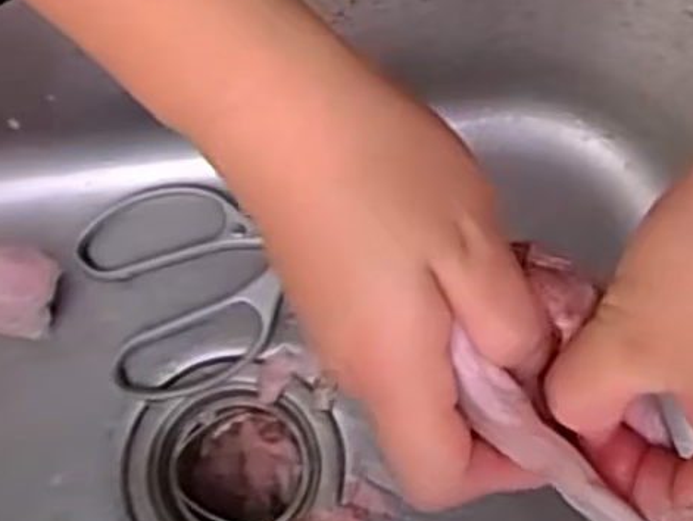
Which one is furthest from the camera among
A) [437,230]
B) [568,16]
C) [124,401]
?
[124,401]

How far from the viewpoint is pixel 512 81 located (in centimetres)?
51.4

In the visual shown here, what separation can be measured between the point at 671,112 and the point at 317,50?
299 millimetres

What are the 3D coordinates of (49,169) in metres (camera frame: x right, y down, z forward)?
(-0.162, -0.050, 0.550)

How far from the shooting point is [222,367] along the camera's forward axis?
52.6 centimetres

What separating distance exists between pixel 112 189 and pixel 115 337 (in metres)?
0.081

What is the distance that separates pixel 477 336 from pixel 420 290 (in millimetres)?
20

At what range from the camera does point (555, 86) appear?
19.92 inches

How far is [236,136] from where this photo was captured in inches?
9.51

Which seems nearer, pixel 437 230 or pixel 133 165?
pixel 437 230

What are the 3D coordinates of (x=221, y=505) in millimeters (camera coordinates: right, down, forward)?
(-70, 137, 563)

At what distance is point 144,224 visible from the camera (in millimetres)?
534

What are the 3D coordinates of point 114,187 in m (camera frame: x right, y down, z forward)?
(-0.125, -0.039, 0.542)

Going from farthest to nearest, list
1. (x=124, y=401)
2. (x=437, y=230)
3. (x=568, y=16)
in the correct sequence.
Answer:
1. (x=124, y=401)
2. (x=568, y=16)
3. (x=437, y=230)

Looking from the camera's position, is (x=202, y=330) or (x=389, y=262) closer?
(x=389, y=262)

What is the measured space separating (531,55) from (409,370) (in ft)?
0.951

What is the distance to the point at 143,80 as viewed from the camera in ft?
0.815

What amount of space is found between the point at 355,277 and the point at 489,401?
4.7cm

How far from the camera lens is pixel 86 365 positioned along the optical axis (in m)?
0.527

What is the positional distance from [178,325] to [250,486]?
10.5 centimetres

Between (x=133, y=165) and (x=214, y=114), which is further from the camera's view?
(x=133, y=165)

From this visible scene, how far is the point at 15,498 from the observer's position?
51.5 centimetres

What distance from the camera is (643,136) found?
509mm
